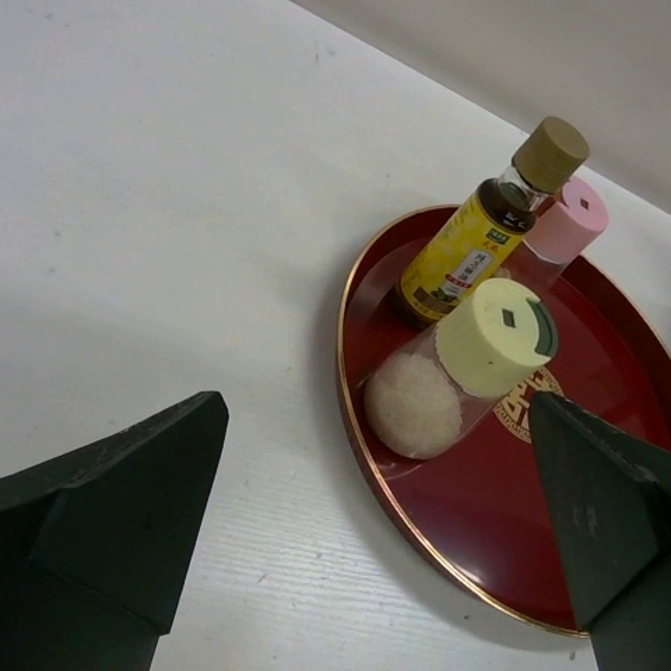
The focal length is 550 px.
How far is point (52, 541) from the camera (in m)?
0.076
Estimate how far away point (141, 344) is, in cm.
27.7
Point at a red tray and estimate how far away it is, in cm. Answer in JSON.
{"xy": [469, 506], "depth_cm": 31.3}
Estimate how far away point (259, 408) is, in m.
0.289
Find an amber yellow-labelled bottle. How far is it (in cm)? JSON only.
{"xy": [494, 220], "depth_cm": 28.4}
